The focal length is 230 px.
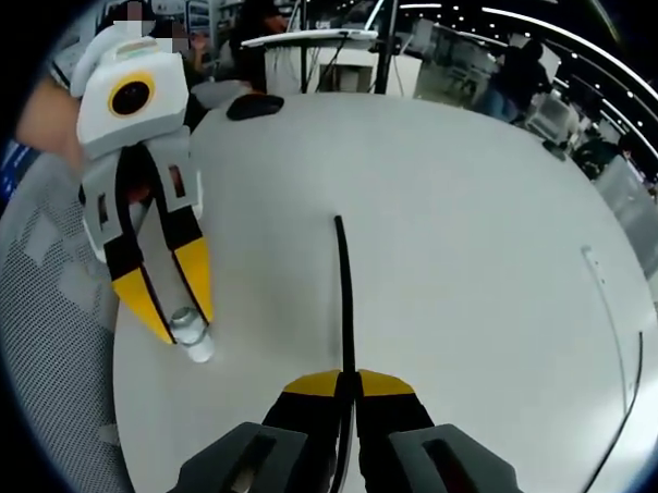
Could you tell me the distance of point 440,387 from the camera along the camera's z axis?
0.370 ft

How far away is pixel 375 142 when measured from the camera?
0.278 meters

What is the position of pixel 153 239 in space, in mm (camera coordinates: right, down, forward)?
(-174, -9, 179)

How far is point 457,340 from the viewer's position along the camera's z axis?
0.131 meters

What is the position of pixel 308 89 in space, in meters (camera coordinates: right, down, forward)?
(-0.162, -1.158, 1.412)

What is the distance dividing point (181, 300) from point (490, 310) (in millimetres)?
238

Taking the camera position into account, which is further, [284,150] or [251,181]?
[284,150]

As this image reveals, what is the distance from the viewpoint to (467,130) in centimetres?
35.5

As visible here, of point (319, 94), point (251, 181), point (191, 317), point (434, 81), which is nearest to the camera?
point (191, 317)

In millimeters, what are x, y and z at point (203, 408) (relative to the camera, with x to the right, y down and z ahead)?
(-81, 99, 101)

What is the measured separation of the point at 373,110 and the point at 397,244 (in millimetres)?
299

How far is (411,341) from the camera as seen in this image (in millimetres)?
133

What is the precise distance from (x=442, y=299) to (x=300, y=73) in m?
1.705

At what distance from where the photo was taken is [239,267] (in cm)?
16.4

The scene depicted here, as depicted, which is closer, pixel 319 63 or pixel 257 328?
pixel 257 328

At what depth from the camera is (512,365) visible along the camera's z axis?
0.115m

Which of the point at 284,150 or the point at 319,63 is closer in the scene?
the point at 284,150

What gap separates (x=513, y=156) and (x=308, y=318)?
47.6 cm

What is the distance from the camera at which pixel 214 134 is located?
0.990 feet

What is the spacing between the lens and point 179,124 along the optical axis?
0.118 meters

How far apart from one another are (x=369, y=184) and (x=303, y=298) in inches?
5.28

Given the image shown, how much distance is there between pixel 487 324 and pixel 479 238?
0.087m

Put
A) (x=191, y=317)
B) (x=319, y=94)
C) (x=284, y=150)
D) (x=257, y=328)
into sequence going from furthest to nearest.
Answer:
(x=319, y=94) → (x=284, y=150) → (x=257, y=328) → (x=191, y=317)
